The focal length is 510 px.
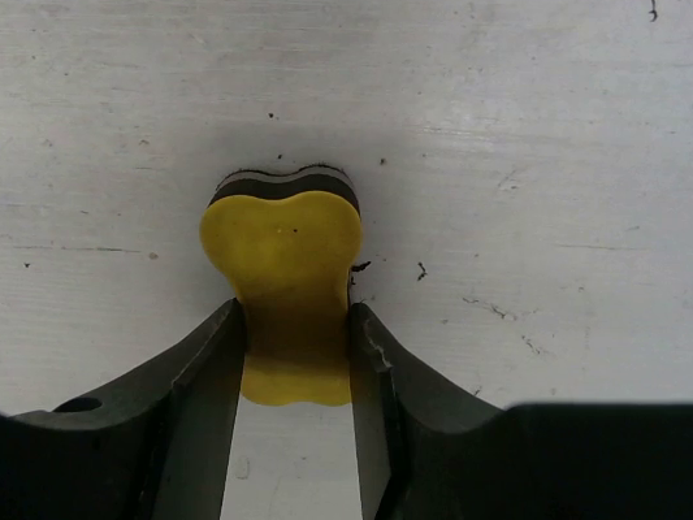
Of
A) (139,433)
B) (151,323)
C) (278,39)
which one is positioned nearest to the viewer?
(139,433)

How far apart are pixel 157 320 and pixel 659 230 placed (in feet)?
0.51

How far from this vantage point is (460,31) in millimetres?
121

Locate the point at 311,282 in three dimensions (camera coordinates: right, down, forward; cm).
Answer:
(-0.9, 0.6, 13.1)

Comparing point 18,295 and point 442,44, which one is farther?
point 18,295

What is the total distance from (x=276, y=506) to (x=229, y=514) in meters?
0.02

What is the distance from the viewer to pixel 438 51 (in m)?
0.12

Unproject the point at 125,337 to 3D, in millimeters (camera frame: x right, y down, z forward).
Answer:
(-74, 26, 166)

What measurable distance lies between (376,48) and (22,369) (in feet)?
0.53

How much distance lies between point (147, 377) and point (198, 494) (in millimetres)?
23

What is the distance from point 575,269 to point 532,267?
13 millimetres

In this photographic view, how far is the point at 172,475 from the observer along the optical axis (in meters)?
0.07

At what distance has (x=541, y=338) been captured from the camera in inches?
6.62

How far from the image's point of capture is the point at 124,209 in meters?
0.14

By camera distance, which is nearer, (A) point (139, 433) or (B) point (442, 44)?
(A) point (139, 433)

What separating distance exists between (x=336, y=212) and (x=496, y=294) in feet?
0.21

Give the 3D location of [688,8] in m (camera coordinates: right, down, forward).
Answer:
(0.078, -0.057, 0.119)

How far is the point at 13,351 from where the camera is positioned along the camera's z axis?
0.17 meters

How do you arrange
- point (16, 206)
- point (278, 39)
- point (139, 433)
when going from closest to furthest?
1. point (139, 433)
2. point (278, 39)
3. point (16, 206)

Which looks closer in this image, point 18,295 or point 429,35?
point 429,35

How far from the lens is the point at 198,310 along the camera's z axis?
161 millimetres

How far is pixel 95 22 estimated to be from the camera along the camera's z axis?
11.7cm

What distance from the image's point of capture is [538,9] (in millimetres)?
119
